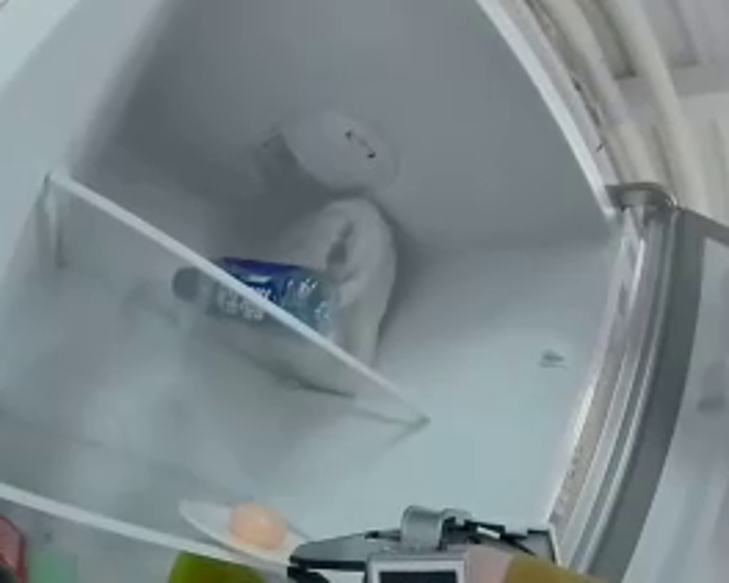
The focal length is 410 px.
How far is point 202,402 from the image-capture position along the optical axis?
0.548 meters

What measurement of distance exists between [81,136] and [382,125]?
0.261 meters

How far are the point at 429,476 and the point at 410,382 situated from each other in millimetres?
122

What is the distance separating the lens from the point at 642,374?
329 mm

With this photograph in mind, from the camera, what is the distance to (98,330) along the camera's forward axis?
465 mm

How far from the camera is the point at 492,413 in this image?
39.8 centimetres

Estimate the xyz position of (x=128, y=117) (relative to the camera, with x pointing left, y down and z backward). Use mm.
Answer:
(270, -227, -469)

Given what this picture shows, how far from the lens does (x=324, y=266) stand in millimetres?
494

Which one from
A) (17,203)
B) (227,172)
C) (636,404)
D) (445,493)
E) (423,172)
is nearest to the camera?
(17,203)

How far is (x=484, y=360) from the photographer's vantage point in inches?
17.38

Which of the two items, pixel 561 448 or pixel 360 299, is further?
pixel 360 299

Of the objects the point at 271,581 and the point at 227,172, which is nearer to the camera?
the point at 271,581

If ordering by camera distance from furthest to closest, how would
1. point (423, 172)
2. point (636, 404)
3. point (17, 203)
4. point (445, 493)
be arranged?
point (423, 172) → point (445, 493) → point (636, 404) → point (17, 203)

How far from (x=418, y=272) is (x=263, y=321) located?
9.93 inches

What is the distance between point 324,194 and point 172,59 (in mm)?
218

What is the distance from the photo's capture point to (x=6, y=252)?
0.714 feet

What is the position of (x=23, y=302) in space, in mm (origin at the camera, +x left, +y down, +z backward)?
(394, -13, -404)

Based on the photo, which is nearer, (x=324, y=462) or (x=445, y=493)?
(x=445, y=493)

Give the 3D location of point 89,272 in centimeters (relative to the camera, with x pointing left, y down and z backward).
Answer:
(33.5, -4.3, -46.5)

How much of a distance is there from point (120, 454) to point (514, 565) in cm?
49.7

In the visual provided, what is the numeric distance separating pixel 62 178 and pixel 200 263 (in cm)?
10.7

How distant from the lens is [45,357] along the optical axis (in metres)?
0.417

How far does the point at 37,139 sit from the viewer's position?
6.95 inches
